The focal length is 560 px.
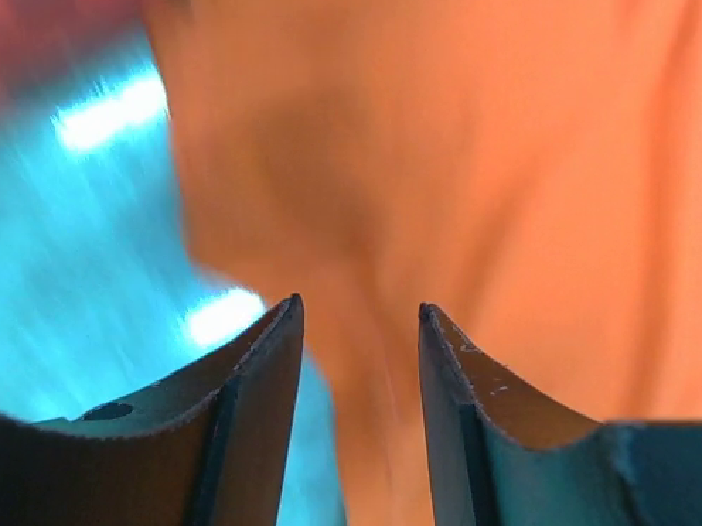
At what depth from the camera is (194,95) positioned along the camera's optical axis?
0.587ft

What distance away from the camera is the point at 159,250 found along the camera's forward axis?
0.634ft

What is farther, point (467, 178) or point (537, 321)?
point (537, 321)

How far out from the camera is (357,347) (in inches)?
8.65

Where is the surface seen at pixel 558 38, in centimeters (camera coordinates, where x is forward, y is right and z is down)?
(19.4, 7.5, -8.2)

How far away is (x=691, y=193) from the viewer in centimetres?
22.6

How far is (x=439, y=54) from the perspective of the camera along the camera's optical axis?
0.619ft

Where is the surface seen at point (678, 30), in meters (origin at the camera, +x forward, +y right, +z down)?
(0.202, 0.126, -0.089)

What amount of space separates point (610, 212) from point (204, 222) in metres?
0.160

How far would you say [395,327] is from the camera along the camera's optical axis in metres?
0.220

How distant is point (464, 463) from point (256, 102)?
0.478 ft

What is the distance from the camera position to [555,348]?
0.783ft

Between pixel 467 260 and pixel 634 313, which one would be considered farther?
pixel 634 313

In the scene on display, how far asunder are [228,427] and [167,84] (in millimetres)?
131

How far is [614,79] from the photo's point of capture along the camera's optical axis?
20.4cm

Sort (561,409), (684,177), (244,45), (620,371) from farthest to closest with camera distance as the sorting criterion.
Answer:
(620,371) → (684,177) → (244,45) → (561,409)

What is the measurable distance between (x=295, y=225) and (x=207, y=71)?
5.9cm

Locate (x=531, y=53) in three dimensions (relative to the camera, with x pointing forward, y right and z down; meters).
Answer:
(0.194, 0.065, -0.076)

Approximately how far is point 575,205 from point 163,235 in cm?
15.7

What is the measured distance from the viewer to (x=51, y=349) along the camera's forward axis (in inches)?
7.78

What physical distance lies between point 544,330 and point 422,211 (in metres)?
0.079

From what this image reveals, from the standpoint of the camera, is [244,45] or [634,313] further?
[634,313]

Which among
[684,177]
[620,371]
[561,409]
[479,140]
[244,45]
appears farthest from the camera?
[620,371]
